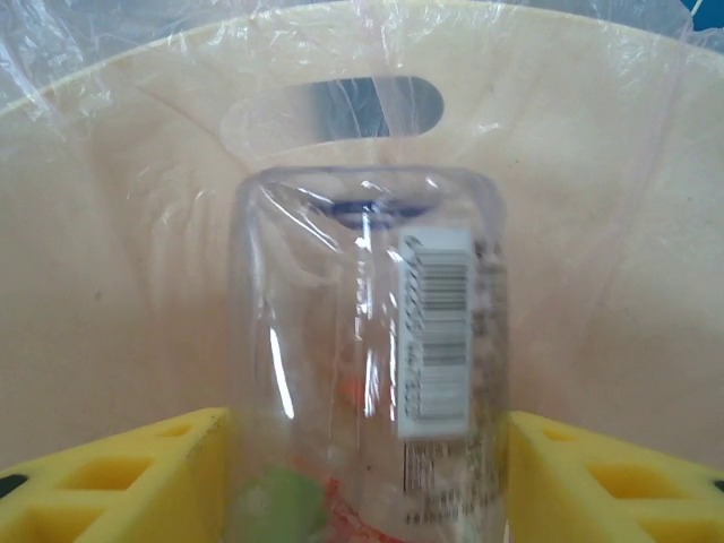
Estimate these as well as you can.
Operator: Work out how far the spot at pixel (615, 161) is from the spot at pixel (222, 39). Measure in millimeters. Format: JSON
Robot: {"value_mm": 137}
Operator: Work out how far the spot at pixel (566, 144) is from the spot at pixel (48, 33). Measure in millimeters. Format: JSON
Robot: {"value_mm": 163}
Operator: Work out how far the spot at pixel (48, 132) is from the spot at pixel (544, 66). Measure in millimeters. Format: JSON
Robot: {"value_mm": 155}
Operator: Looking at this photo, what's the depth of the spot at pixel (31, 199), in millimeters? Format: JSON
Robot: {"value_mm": 126}
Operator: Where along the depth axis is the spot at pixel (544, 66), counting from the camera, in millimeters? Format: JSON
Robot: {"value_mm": 148}
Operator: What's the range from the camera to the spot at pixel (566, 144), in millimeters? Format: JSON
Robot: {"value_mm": 154}
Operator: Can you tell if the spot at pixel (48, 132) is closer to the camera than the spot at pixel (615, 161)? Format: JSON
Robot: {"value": true}
